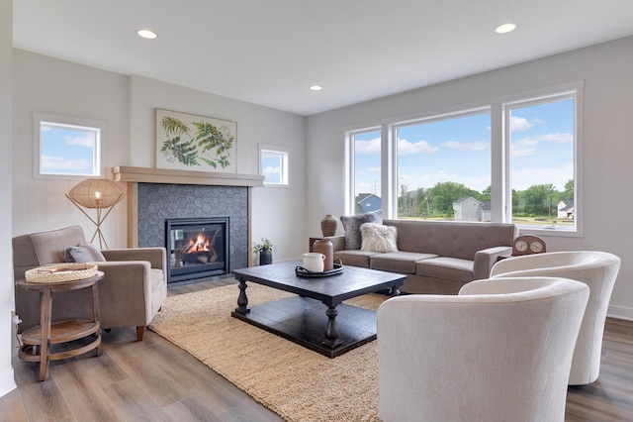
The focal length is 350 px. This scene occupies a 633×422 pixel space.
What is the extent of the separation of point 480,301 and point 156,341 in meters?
2.51

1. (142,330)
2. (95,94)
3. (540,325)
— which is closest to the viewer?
(540,325)

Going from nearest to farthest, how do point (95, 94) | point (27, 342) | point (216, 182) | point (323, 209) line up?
point (27, 342) < point (95, 94) < point (216, 182) < point (323, 209)

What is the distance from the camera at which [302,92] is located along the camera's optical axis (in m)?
5.14

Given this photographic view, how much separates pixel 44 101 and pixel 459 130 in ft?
16.1

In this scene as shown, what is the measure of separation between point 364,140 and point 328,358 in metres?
4.06

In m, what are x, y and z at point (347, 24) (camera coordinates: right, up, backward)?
(0.27, 1.65, -3.12)

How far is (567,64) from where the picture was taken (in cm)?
369

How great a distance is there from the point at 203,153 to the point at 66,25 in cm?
218

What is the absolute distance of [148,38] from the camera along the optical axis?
339cm

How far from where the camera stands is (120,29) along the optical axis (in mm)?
3227

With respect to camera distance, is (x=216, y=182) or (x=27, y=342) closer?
(x=27, y=342)

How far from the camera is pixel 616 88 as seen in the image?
3.40 m

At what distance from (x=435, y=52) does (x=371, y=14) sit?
3.58 ft

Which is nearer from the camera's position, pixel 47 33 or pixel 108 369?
pixel 108 369

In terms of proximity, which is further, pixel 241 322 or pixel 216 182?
pixel 216 182

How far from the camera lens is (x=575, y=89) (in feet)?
12.0

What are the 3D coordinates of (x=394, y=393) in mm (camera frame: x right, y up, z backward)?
(315, -740, -1437)

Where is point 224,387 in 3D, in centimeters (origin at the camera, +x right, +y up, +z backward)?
(-55, -104, -209)

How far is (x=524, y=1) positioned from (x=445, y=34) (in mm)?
682

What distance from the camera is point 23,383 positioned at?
2.11 m

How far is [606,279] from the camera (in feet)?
6.20

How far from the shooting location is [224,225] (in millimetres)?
5289
